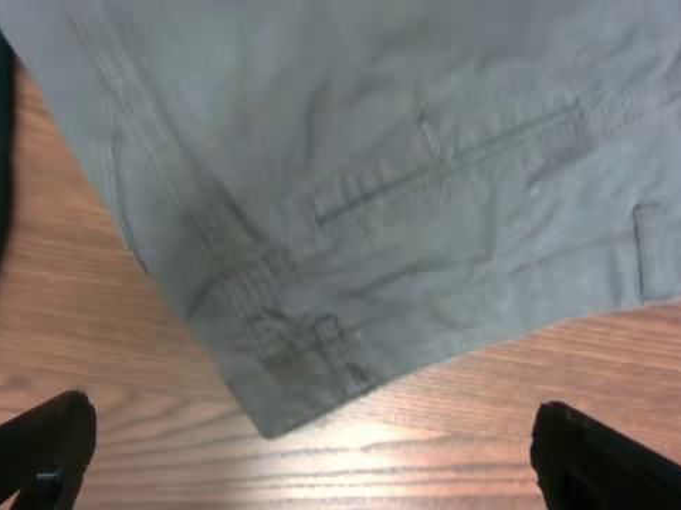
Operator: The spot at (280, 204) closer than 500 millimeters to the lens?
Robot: Yes
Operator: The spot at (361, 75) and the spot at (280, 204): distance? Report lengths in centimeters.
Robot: Looks like 7.4 centimeters.
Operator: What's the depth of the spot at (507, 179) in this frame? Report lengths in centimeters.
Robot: The spot at (507, 179) sits about 23.3 centimeters away.
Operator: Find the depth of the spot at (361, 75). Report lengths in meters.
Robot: The camera is 0.221 meters from the spot at (361, 75).
